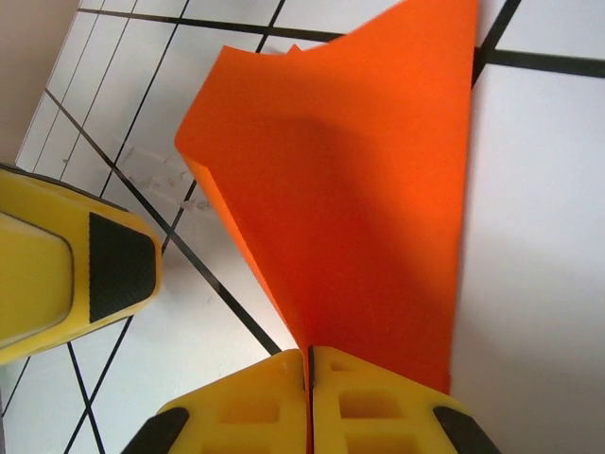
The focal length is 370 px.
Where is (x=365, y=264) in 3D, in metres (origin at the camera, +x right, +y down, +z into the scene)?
(0.017, 0.009, 0.100)

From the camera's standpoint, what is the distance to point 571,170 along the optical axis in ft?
0.249

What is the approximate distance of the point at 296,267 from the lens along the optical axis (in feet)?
0.363

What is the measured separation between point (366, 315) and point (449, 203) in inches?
1.37

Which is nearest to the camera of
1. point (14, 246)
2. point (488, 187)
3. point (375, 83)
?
point (14, 246)

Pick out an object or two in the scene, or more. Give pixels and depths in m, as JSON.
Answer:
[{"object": "paper plane", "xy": [359, 190], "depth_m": 0.106}]

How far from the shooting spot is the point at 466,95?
9.3 centimetres

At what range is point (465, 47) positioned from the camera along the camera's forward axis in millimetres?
95

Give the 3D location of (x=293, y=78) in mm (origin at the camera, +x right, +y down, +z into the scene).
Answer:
(-3, -54, 131)

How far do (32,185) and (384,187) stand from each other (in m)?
0.097

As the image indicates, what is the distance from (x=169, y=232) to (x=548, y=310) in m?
0.151

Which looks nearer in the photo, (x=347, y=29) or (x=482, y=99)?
(x=482, y=99)

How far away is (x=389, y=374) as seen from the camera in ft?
0.245

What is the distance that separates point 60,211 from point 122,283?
1.03 inches

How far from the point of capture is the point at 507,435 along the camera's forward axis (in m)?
0.073

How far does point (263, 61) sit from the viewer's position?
143 mm

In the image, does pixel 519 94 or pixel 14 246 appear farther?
pixel 519 94

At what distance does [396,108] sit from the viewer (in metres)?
0.104
